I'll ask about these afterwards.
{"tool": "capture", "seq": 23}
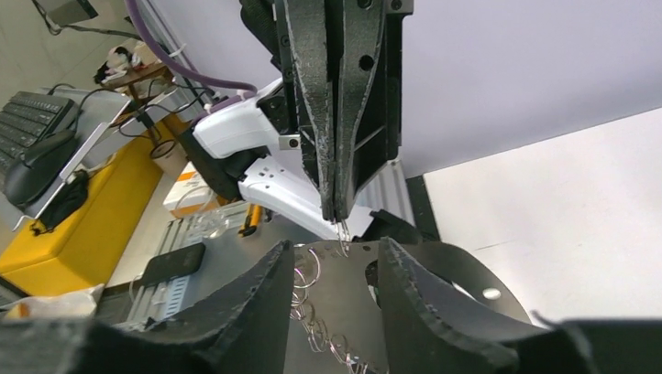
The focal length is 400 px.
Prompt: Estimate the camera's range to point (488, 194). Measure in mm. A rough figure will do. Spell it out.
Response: six hundred sixty-seven millimetres

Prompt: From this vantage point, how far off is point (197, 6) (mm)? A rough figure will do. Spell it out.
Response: six hundred fifteen millimetres

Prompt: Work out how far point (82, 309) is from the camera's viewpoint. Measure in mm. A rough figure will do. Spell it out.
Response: two thousand thirty-five millimetres

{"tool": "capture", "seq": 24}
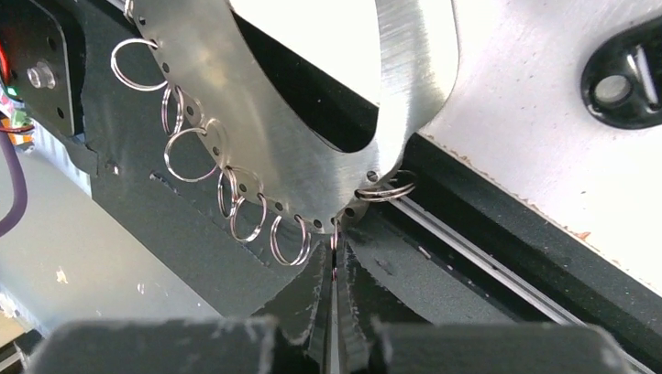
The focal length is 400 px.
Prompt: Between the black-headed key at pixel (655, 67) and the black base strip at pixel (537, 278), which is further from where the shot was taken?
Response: the black base strip

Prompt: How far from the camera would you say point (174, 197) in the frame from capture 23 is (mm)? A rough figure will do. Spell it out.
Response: one thousand three hundred eleven millimetres

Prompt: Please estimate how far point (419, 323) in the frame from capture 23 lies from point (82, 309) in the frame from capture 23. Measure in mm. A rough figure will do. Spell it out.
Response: two thousand four hundred twenty-eight millimetres

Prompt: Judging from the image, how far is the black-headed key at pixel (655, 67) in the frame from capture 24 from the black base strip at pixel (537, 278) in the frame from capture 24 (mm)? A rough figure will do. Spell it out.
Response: sixty-five millimetres

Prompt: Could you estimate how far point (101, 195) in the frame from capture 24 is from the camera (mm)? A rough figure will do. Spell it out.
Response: two hundred forty-five millimetres

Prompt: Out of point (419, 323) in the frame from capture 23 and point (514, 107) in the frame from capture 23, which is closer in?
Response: point (419, 323) in the frame from capture 23

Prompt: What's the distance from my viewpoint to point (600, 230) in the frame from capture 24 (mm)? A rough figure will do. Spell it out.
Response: one hundred millimetres

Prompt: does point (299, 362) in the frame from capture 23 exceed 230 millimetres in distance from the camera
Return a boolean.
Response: true

